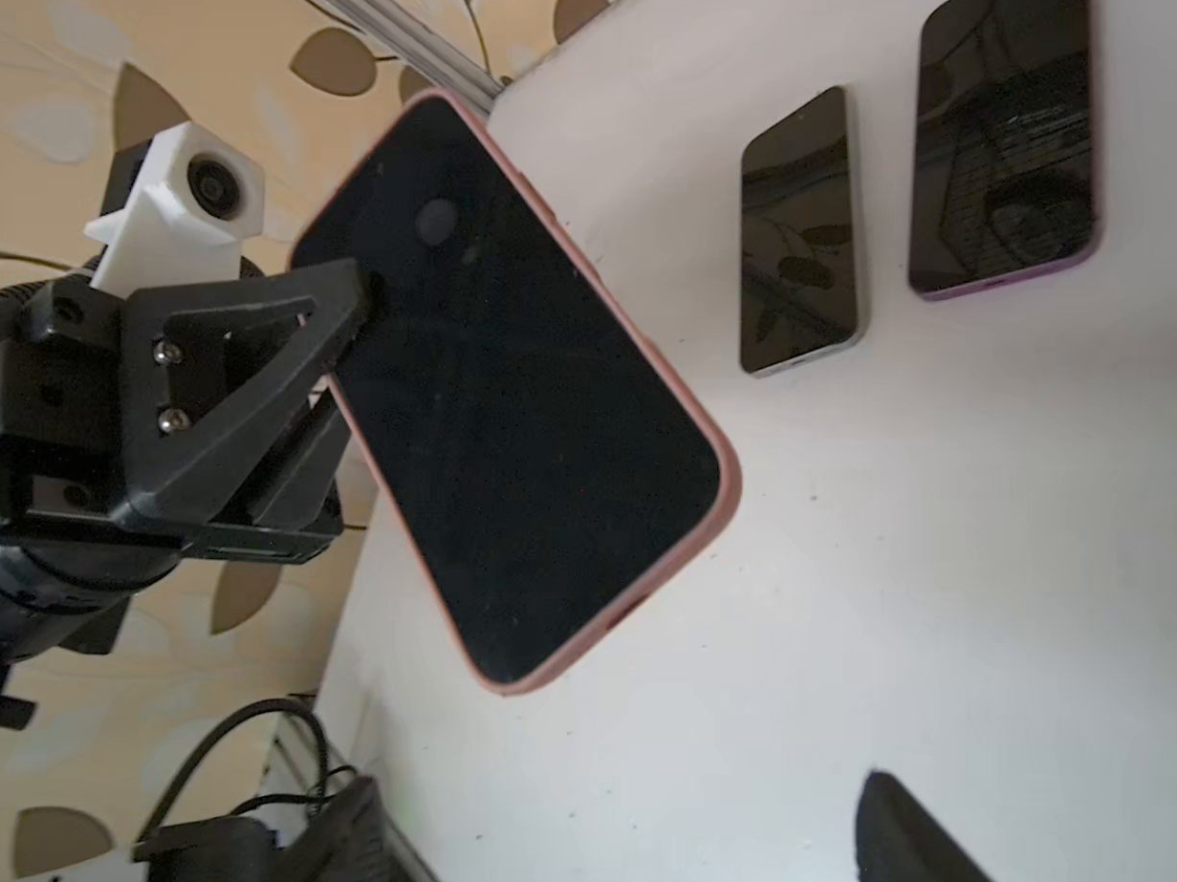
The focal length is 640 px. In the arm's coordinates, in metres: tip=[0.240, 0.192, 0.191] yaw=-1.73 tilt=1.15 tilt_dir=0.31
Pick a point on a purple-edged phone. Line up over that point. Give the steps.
Purple-edged phone: pixel (1002, 212)
Going straight down, the gripper lands at: (1017, 810)
Offset right in the image ≈ 0.052 m, ignoring height (the point only appears left of the landing spot because of the viewpoint)
Offset up in the image ≈ 0.204 m
Image right, in the arm's axes = (cos(yaw), sin(yaw)) = (cos(-1.73), sin(-1.73)) = (-0.159, -0.987)
Image up, in the arm's axes = (-sin(yaw), cos(yaw)) = (0.987, -0.159)
Move = offset right × image right + offset up × image up = 0.052 × (-0.159, -0.987) + 0.204 × (0.987, -0.159) = (0.193, -0.084) m
New position = tip + move = (0.240, 0.192) + (0.193, -0.084) = (0.433, 0.108) m
Distance to move = √(0.193² + (-0.084)²) = 0.210 m
Lined up before moving (within 0.02 m)? 0.210 ≥ 0.02, so no
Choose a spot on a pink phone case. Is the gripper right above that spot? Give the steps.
Pink phone case: pixel (607, 618)
Going straight down, the gripper lands at: (1017, 810)
Offset right in the image ≈ -0.020 m
Offset up in the image ≈ 0.033 m
Image right, in the arm's axes = (cos(yaw), sin(yaw)) = (cos(-1.73), sin(-1.73)) = (-0.159, -0.987)
Image up, in the arm's axes = (-sin(yaw), cos(yaw)) = (0.987, -0.159)
Move = offset right × image right + offset up × image up = -0.020 × (-0.159, -0.987) + 0.033 × (0.987, -0.159) = (0.036, 0.014) m
New position = tip + move = (0.240, 0.192) + (0.036, 0.014) = (0.276, 0.206) m
Distance to move = √(0.036² + 0.014²) = 0.039 m
Lined up (within 0.02 m)? 0.039 ≥ 0.02, so no
